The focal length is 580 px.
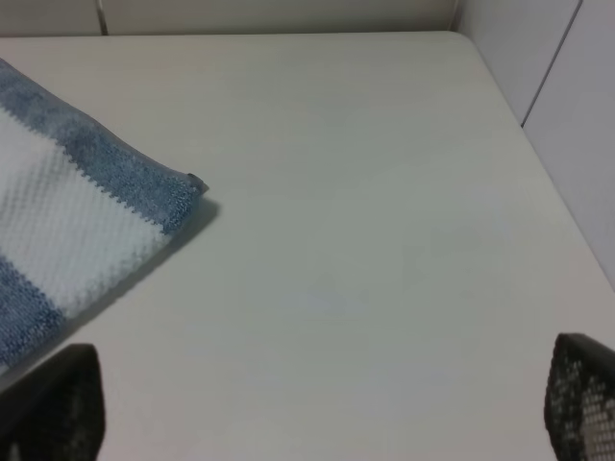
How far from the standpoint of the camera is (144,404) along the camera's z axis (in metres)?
0.38

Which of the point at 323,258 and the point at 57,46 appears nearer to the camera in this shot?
the point at 323,258

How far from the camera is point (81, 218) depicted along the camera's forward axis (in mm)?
454

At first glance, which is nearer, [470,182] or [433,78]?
[470,182]

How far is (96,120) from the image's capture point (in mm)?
538

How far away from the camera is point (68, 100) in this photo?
1.811 ft

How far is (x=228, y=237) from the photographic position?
46.8cm

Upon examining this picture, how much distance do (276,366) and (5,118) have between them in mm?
325

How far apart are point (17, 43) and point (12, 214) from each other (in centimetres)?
24.8

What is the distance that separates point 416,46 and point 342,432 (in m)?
0.45

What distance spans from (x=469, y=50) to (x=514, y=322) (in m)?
0.35

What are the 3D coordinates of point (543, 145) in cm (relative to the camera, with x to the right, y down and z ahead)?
(21.7, -7.9, 54.8)

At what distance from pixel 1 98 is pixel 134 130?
0.385ft

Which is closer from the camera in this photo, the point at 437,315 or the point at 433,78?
the point at 437,315

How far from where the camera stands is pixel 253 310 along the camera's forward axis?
0.43 metres

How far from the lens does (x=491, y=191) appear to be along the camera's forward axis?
1.720 feet

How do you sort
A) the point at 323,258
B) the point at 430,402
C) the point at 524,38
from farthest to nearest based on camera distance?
the point at 524,38
the point at 323,258
the point at 430,402

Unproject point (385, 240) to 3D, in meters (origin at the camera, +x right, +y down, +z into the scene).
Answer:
(0.063, 0.008, 0.479)

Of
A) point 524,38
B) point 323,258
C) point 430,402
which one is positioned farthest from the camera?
point 524,38

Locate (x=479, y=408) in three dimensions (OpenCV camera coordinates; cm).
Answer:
(11.3, 11.9, 39.3)

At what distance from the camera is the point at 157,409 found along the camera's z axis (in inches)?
14.83

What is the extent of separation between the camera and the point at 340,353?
1.350ft

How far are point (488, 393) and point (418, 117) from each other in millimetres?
287
